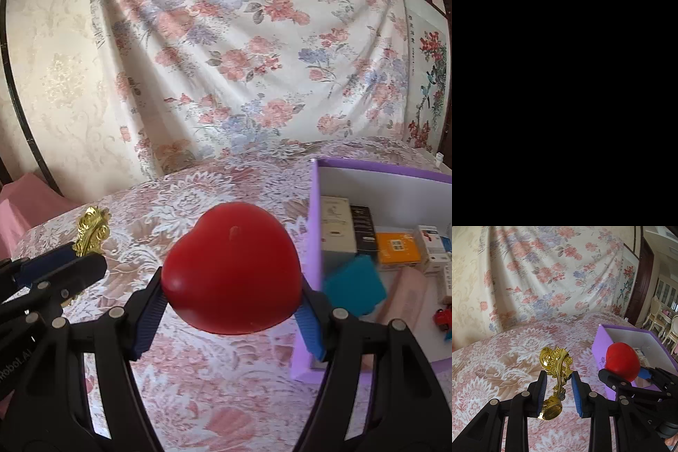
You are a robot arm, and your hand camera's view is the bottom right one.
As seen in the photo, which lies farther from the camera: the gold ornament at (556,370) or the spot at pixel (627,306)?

The spot at pixel (627,306)

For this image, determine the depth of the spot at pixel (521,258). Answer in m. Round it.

0.44 m

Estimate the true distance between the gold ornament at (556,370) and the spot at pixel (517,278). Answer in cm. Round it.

60 cm

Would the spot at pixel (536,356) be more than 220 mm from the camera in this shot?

Yes

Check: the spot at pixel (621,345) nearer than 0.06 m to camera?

No

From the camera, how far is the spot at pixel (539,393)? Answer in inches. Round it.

3 in

